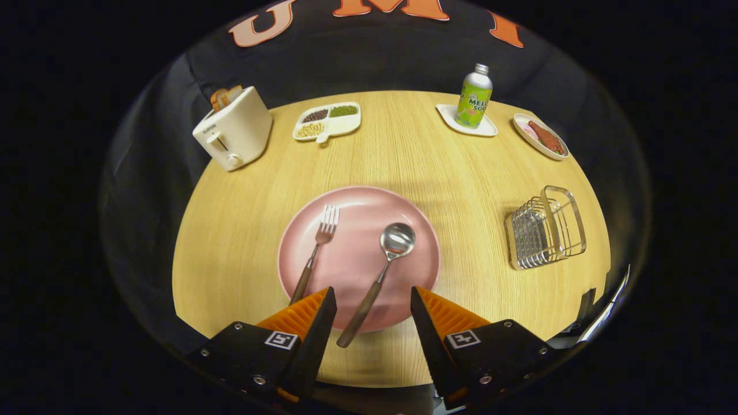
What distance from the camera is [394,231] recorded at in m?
0.243

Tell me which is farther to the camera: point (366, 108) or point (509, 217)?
point (366, 108)

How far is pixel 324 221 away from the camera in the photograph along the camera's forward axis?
0.879ft

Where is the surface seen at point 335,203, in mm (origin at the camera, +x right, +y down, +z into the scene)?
(-56, -19, 275)

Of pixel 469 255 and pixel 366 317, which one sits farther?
pixel 469 255

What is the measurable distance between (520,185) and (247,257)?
514 mm

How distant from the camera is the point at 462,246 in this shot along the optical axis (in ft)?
0.794

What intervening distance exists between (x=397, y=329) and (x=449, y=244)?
0.152m

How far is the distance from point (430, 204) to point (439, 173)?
74mm

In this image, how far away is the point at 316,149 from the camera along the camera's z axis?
1.193 ft

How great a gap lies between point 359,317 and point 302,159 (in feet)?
1.117

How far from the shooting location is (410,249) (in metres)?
0.236

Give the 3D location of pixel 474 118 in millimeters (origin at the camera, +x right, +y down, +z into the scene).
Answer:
(221, -244, 321)

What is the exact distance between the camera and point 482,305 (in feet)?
0.647

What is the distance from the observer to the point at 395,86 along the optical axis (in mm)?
529

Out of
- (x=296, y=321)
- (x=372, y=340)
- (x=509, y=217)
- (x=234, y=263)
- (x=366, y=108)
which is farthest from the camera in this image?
(x=366, y=108)

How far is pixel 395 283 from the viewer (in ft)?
0.733

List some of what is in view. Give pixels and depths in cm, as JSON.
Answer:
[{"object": "white divided dish", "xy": [327, 120], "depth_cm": 38.7}, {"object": "round wooden table", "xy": [242, 230], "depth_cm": 28.7}, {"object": "fork", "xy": [316, 253], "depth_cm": 25.0}, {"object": "small white tray", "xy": [487, 129], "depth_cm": 34.9}, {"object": "green drink bottle", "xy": [474, 97], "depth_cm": 26.7}, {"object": "pink plate", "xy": [357, 227], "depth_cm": 26.4}]
